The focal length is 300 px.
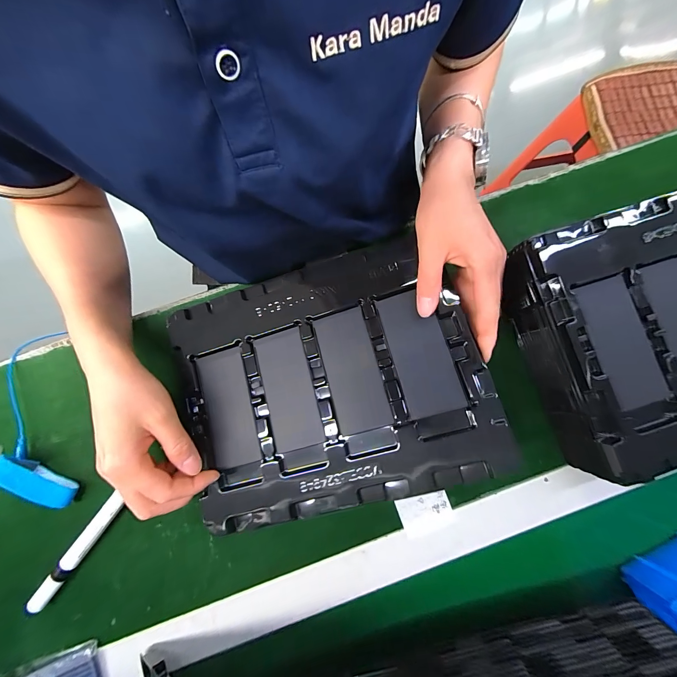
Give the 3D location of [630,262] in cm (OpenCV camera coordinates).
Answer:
(24.9, -6.5, 25.9)

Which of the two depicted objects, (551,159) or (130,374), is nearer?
(130,374)

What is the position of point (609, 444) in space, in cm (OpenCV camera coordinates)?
(22.0, 8.5, 24.6)

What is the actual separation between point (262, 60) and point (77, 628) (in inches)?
18.70

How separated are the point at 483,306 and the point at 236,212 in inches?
7.96

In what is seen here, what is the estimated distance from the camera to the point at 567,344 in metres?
0.258

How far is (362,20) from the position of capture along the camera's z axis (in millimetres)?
154

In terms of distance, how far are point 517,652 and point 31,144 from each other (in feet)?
1.568

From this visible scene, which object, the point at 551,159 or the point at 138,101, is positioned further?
the point at 551,159

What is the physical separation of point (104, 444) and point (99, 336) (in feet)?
0.290

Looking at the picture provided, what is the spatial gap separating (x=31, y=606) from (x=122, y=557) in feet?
0.251

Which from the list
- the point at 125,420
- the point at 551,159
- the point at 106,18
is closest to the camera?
the point at 106,18

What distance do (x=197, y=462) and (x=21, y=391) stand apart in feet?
0.738

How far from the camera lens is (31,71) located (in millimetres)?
145

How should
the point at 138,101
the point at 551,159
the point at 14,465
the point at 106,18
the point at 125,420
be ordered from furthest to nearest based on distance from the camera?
the point at 551,159 > the point at 14,465 > the point at 125,420 > the point at 138,101 > the point at 106,18

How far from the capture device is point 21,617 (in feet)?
0.910

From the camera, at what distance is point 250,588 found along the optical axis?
0.283 m

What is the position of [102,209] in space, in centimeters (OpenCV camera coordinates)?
(-27.1, -14.8, 34.8)

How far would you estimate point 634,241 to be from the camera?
0.859 feet

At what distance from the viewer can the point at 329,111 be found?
17.8 cm

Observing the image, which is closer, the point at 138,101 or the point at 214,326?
the point at 138,101

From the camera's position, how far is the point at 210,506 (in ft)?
0.907

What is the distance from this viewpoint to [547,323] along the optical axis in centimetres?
27.0
